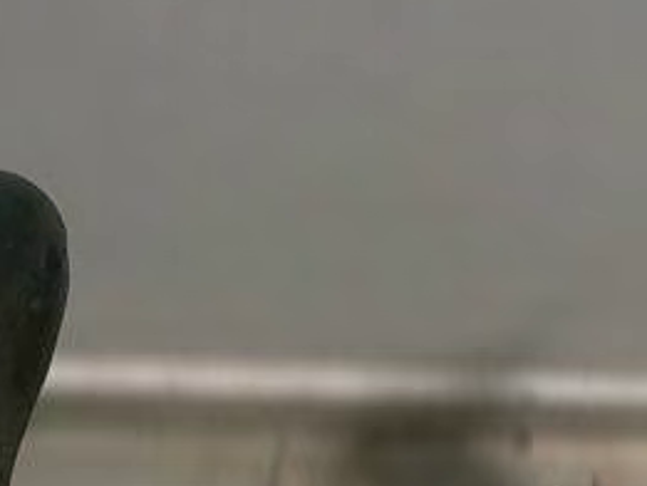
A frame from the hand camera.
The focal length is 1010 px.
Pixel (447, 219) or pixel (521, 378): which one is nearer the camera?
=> Pixel (447, 219) is the nearer one.
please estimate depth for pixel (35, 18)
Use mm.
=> Pixel (35, 18) sits about 396 millimetres away.
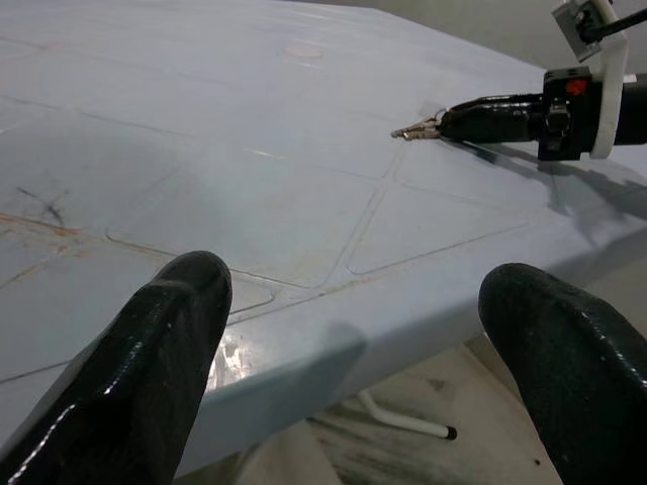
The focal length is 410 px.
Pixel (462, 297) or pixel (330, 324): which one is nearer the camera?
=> Pixel (330, 324) is the nearer one.
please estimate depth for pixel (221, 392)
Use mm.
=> Pixel (221, 392) sits about 135 millimetres away.
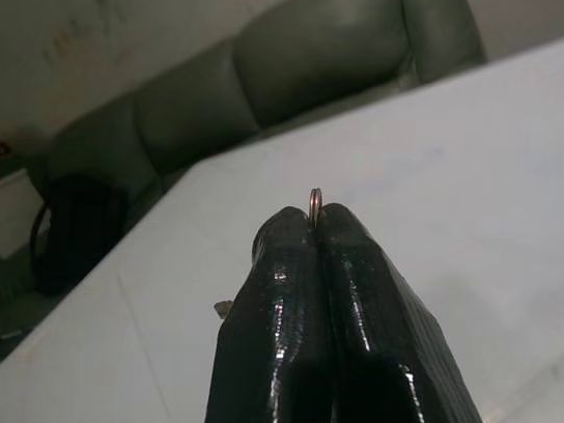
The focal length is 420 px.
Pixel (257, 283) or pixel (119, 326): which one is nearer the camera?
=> Pixel (257, 283) is the nearer one.
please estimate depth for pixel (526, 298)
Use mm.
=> Pixel (526, 298) sits about 221 millimetres away.
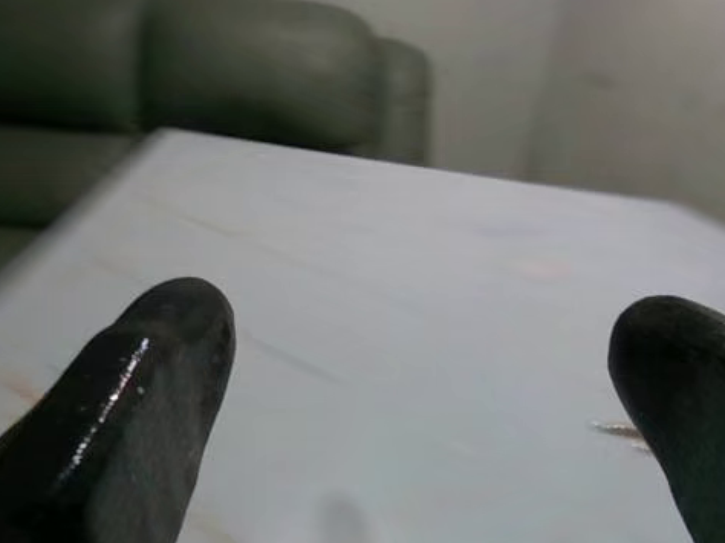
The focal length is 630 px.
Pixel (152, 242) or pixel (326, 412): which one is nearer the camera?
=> Pixel (326, 412) is the nearer one.
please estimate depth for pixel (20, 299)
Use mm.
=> Pixel (20, 299) sits about 375 millimetres away.
